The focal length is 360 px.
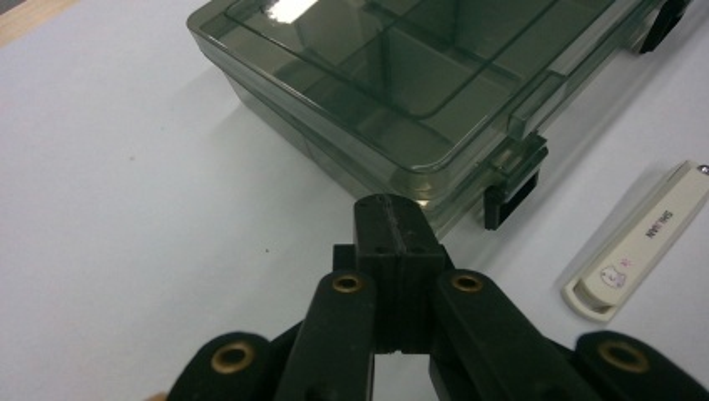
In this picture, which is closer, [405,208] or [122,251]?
[405,208]

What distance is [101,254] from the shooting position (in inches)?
6.22

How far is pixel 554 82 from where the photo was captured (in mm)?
117

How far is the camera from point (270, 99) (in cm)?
13.8

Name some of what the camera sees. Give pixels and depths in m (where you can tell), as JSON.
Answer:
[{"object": "clipper", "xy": [641, 243], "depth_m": 0.119}, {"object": "black latch", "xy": [512, 187], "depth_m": 0.119}, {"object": "box", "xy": [402, 76]}]

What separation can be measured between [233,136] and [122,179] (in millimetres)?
58

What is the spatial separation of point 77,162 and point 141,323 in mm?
100

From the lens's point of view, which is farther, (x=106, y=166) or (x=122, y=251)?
(x=106, y=166)

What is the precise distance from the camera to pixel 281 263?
14.6 cm

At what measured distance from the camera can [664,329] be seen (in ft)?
0.384

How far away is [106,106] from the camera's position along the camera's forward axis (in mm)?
203

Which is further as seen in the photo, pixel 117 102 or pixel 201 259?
pixel 117 102

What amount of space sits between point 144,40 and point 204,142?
0.103m

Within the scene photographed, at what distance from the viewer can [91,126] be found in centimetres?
19.7

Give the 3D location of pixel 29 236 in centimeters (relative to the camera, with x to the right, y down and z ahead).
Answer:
(-15.1, 1.7, 16.7)

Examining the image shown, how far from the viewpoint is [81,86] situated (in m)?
0.214

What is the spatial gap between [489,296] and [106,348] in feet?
0.476

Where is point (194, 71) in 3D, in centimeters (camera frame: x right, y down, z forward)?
(-9.1, -7.4, 20.8)
